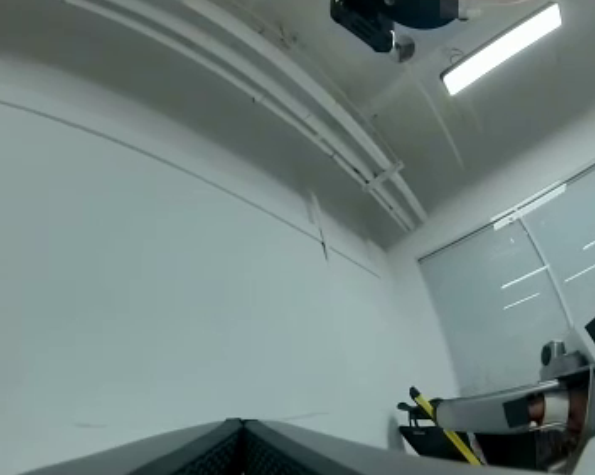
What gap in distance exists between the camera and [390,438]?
4.101ft

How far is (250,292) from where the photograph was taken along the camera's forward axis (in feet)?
3.334

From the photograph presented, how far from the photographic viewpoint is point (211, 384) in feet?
2.181

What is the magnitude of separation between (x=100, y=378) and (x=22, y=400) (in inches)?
7.92

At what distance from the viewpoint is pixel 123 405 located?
0.446 metres

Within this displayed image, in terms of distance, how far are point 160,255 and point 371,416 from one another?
1378 mm

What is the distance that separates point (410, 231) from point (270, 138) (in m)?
1.740

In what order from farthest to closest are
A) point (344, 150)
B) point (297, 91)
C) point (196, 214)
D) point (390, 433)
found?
1. point (344, 150)
2. point (297, 91)
3. point (390, 433)
4. point (196, 214)

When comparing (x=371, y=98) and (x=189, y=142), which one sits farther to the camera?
(x=371, y=98)

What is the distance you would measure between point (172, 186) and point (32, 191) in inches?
21.45

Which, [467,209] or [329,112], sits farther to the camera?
[467,209]

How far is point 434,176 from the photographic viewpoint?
2.831 metres

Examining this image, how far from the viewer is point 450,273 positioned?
238.0 cm

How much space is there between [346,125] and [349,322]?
1.270 metres

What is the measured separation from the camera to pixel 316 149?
279.2cm

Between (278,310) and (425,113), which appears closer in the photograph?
(278,310)

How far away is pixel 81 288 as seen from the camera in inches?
20.85

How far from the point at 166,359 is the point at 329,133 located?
1663 millimetres

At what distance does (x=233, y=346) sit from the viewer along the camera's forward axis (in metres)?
0.810

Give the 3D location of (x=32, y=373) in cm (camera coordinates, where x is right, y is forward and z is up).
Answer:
(-59.8, 32.6, -27.9)

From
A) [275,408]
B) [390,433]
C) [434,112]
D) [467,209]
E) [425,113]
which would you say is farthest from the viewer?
[425,113]

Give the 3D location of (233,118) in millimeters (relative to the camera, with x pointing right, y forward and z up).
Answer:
(-446, 1885, 915)

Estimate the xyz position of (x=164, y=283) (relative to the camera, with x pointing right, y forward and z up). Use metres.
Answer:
(-0.429, 0.741, -0.138)
